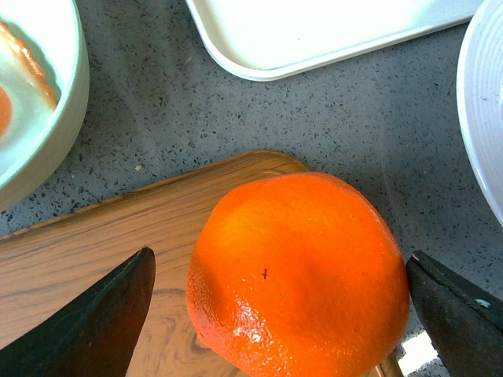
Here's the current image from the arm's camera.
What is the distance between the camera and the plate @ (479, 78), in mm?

162 mm

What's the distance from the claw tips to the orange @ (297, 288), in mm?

18 mm

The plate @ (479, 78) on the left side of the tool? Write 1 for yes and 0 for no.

0

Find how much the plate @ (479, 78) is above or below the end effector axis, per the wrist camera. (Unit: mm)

40 mm up

